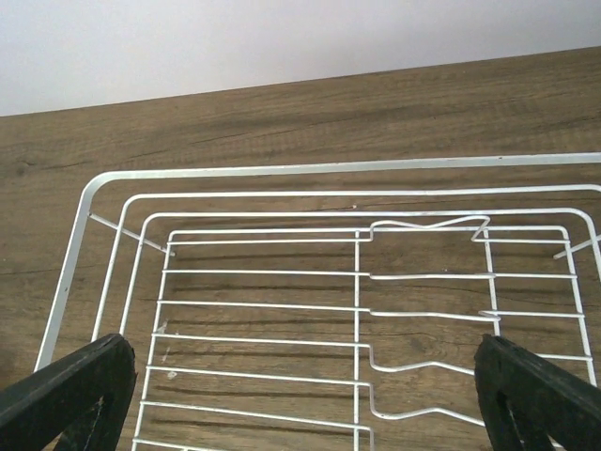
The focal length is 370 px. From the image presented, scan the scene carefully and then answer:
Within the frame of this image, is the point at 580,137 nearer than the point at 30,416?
No

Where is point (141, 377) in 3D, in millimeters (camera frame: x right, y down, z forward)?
(-151, 146, 349)

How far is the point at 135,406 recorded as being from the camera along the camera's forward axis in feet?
1.117

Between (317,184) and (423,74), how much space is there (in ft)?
0.581

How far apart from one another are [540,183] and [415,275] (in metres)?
0.149

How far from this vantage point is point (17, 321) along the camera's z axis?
394 mm

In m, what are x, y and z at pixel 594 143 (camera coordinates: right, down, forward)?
(0.284, -0.079, 0.348)

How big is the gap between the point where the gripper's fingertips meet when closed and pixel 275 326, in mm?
256

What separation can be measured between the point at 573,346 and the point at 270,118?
0.364 metres

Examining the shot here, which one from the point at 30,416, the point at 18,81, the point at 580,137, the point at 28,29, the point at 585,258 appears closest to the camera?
the point at 30,416

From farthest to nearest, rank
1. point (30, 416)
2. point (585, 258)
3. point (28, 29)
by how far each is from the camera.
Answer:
point (28, 29), point (585, 258), point (30, 416)

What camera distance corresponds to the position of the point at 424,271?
0.336 m

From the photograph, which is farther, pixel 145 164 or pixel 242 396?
pixel 145 164

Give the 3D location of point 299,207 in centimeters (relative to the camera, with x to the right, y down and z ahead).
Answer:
(0.0, -1.9, 38.1)

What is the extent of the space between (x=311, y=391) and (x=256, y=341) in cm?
6.6

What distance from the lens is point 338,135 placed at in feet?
1.323

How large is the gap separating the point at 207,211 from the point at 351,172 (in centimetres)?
16.1

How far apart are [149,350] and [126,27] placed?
329 mm

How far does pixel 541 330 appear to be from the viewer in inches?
11.87

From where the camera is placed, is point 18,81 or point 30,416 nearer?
point 30,416

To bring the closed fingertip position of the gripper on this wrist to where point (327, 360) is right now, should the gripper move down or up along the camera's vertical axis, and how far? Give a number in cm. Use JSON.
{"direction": "down", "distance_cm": 8.5}

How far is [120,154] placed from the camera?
0.451 m

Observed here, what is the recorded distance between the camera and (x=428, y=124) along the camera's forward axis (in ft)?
1.271

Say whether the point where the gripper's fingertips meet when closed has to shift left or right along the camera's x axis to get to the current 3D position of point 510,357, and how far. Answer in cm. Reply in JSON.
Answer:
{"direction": "right", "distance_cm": 4.4}

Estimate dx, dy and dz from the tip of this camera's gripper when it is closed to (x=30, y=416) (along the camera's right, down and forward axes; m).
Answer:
(-0.046, -0.003, -0.035)

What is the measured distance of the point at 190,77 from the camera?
0.439 m

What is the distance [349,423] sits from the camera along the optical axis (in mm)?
303
